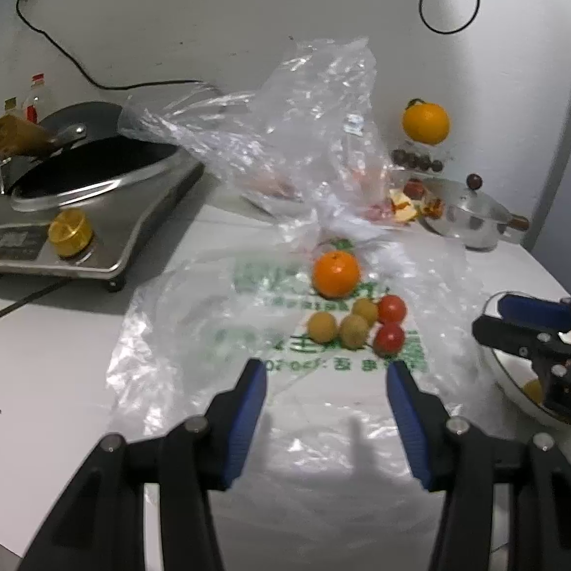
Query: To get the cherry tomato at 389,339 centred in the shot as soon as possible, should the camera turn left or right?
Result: right
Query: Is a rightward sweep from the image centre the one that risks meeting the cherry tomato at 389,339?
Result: yes
